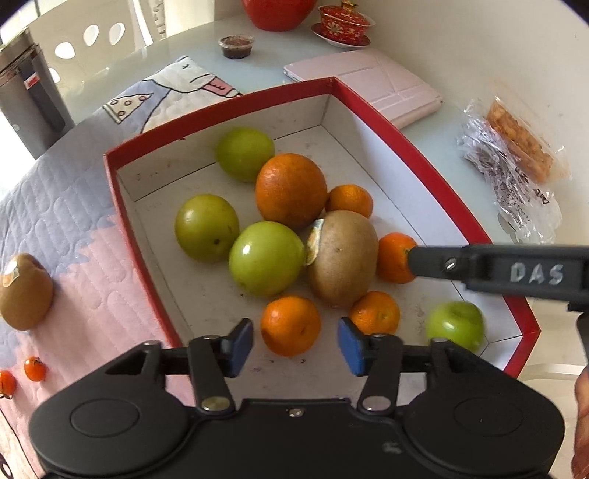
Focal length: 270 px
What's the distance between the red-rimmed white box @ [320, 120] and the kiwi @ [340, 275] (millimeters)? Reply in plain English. The real-world distance between the red-rimmed white box @ [320, 120] and the kiwi @ [340, 275] is approximately 189mm.
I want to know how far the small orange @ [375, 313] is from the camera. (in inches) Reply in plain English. From where the picture was taken, the small orange @ [375, 313] is about 7.1in away.
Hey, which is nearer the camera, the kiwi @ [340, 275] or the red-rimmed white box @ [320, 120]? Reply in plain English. Comparing the kiwi @ [340, 275] with the red-rimmed white box @ [320, 120], the nearer to the camera is the kiwi.
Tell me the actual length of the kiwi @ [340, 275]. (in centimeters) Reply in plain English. The maximum extent of the kiwi @ [340, 275] is roughly 6.6cm.
